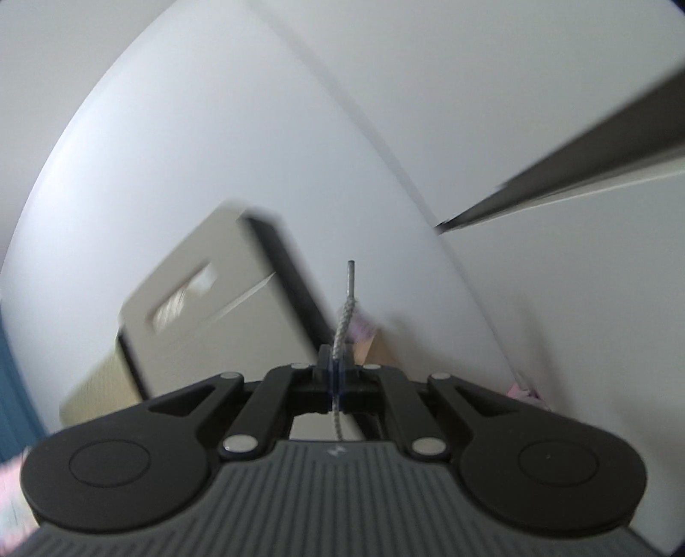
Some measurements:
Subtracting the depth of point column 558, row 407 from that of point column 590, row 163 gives -13 inches.
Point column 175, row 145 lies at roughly 46 inches from the camera.
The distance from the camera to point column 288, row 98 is 41 inches.
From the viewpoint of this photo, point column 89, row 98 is 52 inches away.
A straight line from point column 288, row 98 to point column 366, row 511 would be 48 inches long.
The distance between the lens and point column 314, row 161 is 41 inches.
